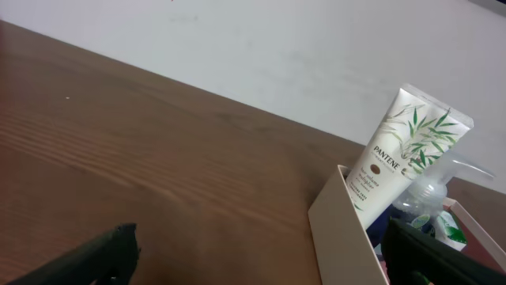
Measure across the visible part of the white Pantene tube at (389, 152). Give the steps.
Real span ≈ 12.6 cm
Endpoints: (348, 192), (441, 103)
Span in pixels = sqrt((441 - 348)^2 + (192 - 103)^2) = 129 px
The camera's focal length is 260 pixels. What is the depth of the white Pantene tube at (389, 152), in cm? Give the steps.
Depth = focal length * real span / span in pixels = 260 * 12.6 / 129 = 25.4 cm
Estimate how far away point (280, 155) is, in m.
0.48
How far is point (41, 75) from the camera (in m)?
0.43
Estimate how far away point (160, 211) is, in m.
0.29
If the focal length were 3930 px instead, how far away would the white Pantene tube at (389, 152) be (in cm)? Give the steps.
Depth = focal length * real span / span in pixels = 3930 * 12.6 / 129 = 383.9 cm
